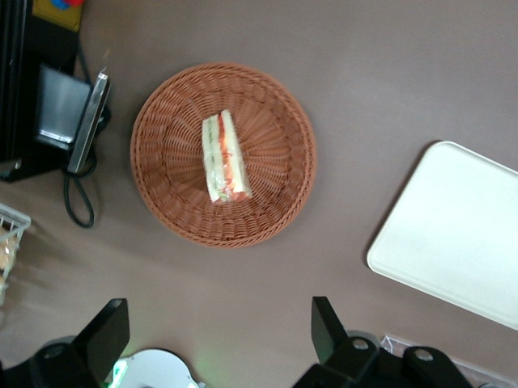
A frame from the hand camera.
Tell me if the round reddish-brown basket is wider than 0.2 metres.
yes

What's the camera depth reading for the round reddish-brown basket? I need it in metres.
0.517 metres

